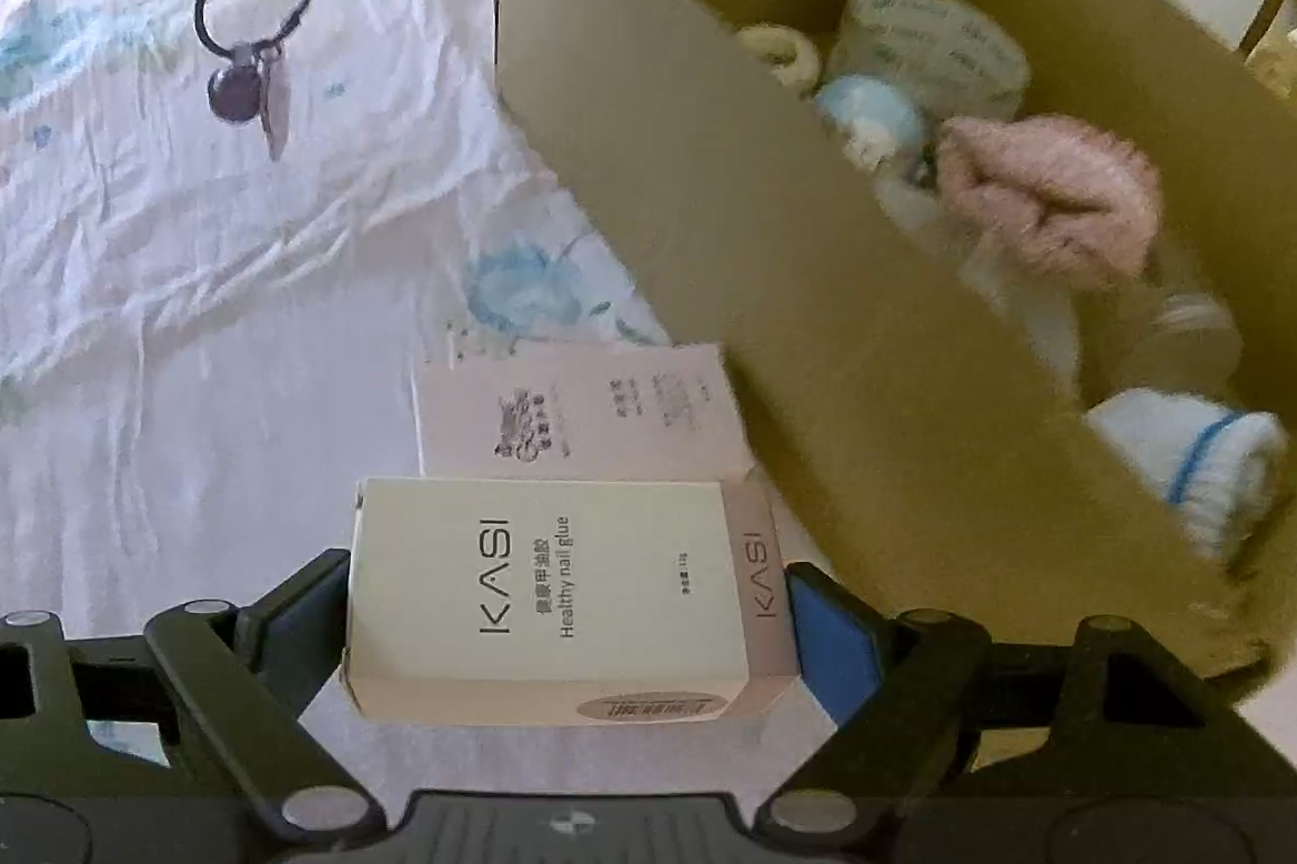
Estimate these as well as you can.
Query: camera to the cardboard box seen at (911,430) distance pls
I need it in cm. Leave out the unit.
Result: 15
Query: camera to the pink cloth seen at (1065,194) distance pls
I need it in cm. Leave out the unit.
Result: 19
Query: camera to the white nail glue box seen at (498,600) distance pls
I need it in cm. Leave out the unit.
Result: 12
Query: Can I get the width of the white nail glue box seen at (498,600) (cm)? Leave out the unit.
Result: 4
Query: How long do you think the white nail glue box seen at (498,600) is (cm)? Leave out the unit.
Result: 7
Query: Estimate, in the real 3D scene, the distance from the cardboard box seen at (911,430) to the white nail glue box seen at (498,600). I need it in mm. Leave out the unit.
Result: 88
